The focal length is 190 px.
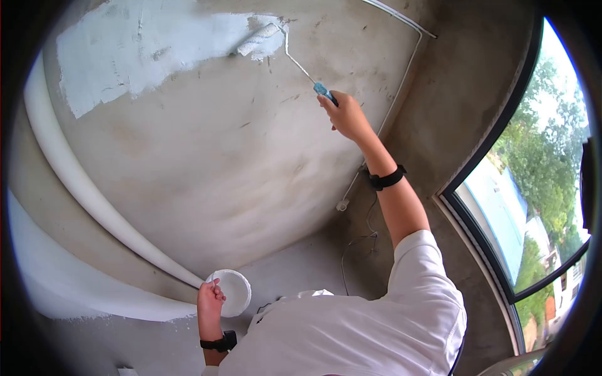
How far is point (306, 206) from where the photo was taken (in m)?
1.18

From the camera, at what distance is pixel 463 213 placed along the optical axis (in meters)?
0.76

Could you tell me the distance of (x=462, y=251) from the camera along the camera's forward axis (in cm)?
72.1

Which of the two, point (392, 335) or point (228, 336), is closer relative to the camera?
point (392, 335)

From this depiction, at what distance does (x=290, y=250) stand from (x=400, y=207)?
51.44 inches

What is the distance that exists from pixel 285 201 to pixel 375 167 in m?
0.69

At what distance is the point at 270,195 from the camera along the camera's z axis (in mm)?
878

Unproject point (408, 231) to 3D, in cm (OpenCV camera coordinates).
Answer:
(22.7, 9.6, 35.7)

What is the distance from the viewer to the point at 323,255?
1619mm

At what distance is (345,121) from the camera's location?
0.35 meters

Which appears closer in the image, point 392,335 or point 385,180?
point 392,335

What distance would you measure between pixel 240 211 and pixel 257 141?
1.333ft

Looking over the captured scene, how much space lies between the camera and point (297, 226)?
131.6cm

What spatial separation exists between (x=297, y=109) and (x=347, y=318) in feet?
1.82

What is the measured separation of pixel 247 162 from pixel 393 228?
50.2 cm

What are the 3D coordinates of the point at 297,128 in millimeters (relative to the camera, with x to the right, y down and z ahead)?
(-16, -191, 626)

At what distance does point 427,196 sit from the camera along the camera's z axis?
0.91 meters

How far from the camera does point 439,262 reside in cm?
27.3

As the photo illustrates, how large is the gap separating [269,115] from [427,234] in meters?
0.51

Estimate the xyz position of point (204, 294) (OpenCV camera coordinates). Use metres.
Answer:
(-0.246, 0.276, 0.388)
